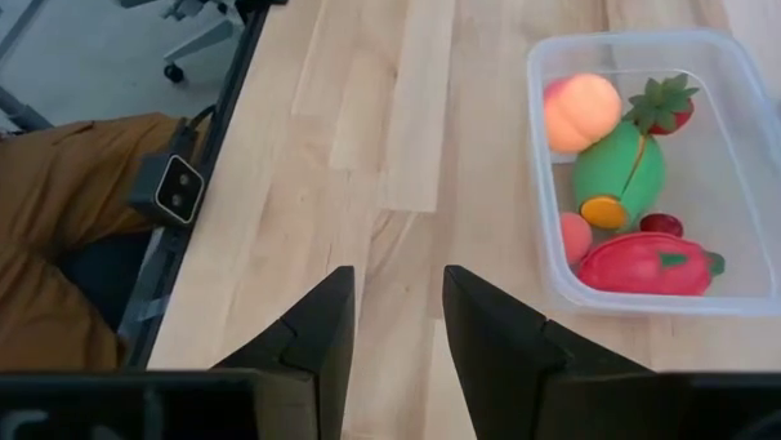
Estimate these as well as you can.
From the camera's view, which way should the gripper move to get away from the small strawberry at 668,102: left or right?
Answer: left
To centre the small strawberry at 668,102, which direction would be productive to pan, left or right?
Answer: right
